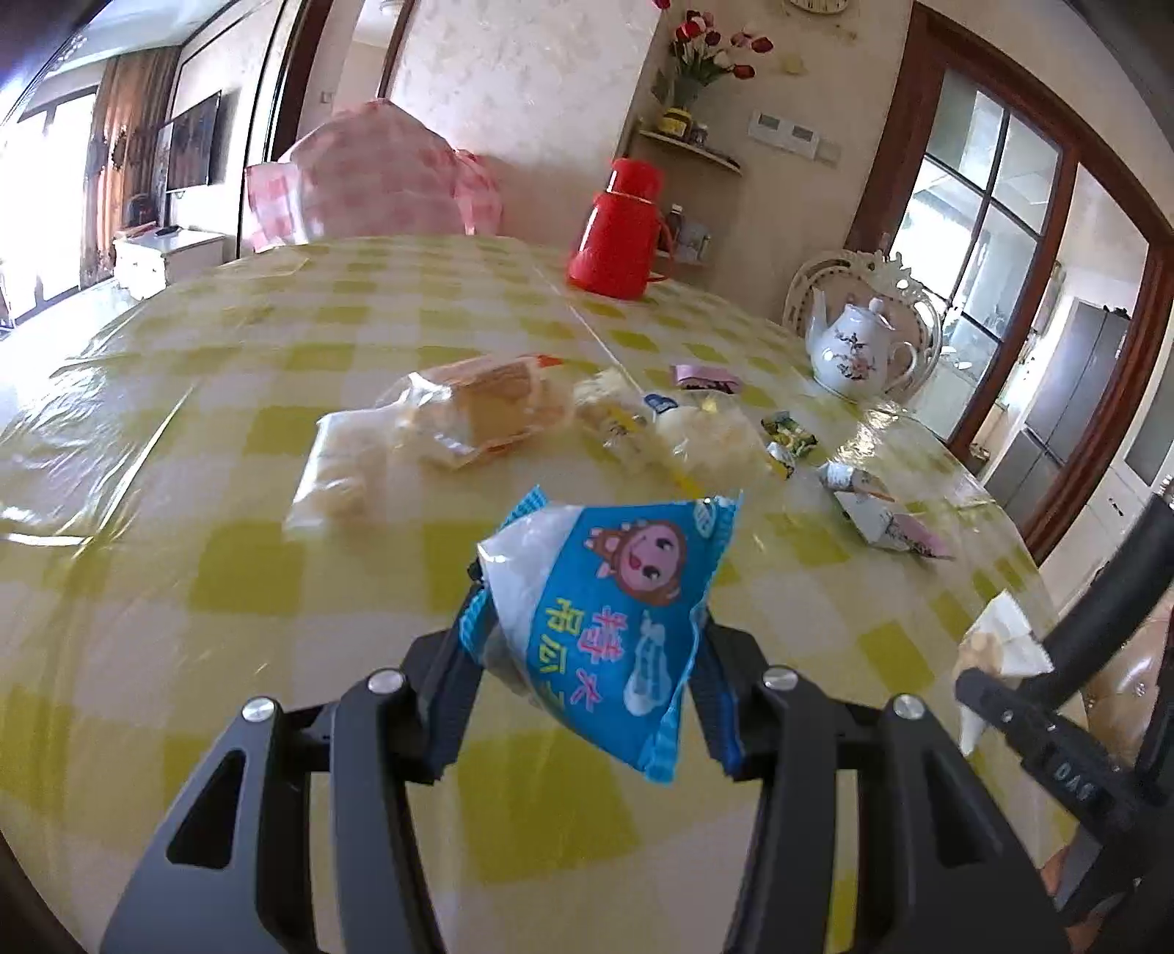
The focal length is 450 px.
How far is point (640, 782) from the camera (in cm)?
14.1
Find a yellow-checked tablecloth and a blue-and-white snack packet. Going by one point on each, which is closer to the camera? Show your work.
Yellow-checked tablecloth: at (219, 573), depth ≈ 15.2 cm
Blue-and-white snack packet: at (608, 616), depth ≈ 8.7 cm
Compare the depths: 8.7 < 15.2
Answer: blue-and-white snack packet
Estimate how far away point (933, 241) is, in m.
1.148
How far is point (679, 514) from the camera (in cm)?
10.0
